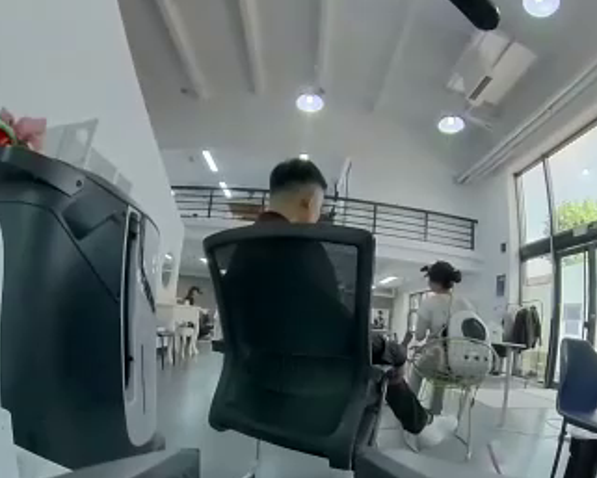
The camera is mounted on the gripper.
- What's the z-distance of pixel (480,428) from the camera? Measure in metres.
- That's 2.01 m.
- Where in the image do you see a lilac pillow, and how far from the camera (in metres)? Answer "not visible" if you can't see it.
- not visible
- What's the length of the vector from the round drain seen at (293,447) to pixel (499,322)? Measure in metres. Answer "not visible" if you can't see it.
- not visible
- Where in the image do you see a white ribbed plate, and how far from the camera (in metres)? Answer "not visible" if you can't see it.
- not visible
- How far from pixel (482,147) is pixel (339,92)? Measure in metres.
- ~3.76 m
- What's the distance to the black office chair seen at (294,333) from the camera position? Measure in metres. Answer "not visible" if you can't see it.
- That's 0.72 m.
